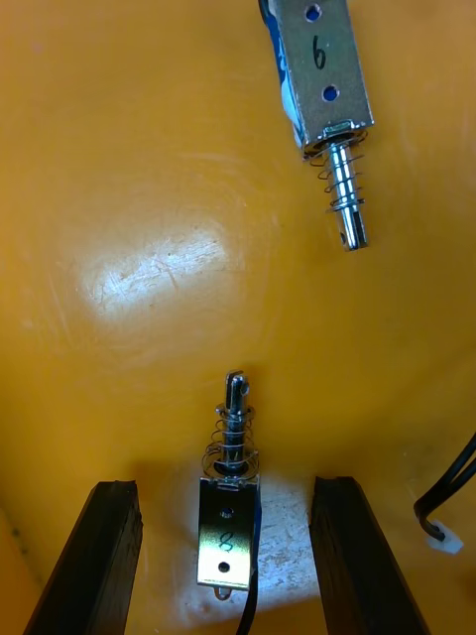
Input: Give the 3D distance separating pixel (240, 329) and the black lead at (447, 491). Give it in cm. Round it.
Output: It's about 6 centimetres.
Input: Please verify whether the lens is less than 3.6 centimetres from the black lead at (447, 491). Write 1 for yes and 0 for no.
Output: 0
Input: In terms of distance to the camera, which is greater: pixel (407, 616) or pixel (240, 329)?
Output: That would be pixel (240, 329).
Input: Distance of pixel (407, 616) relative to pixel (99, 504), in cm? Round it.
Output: They're about 7 centimetres apart.
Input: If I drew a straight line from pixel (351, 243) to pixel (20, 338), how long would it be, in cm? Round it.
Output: approx 9 centimetres
